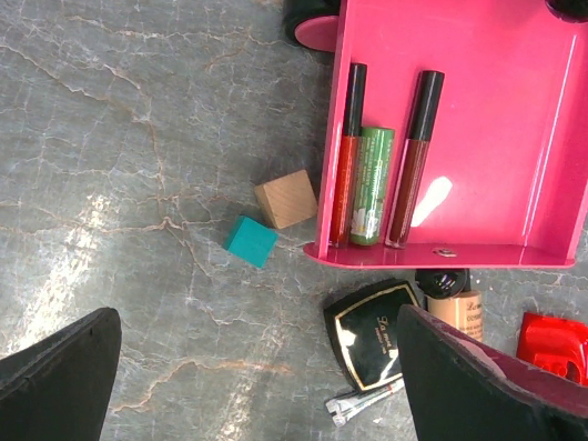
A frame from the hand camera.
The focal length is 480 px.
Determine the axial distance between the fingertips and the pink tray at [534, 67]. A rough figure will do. approx. 19cm
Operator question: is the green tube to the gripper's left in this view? no
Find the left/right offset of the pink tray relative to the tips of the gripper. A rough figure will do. right: 17cm
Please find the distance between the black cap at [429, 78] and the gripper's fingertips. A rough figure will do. approx. 19cm
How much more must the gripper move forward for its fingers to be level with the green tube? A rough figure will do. approx. 13cm
